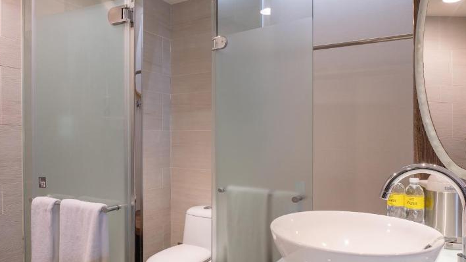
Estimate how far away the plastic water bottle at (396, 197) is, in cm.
113.9
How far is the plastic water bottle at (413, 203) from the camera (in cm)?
111.5
